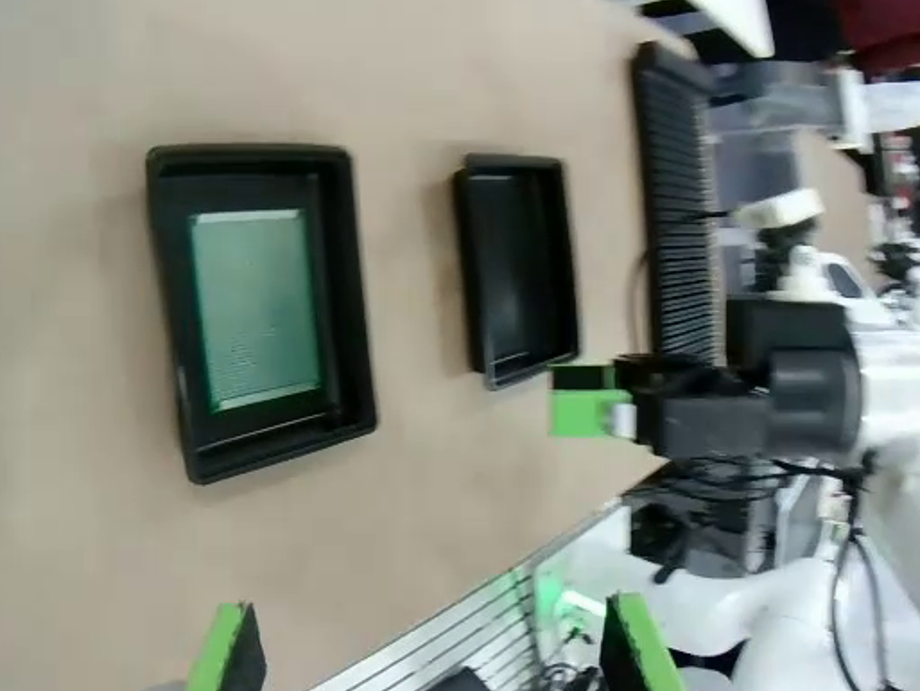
(1) How long is the bare tray in reality (inches)?
Solution: 7.8
(2) Which is closer to the camera if you compare the BCB and the bare tray?
Solution: BCB
(3) In three-dimensional space, how far apart are the BCB near x=253, y=307 and the bare tray near x=515, y=270 (inches)?
Solution: 10.5
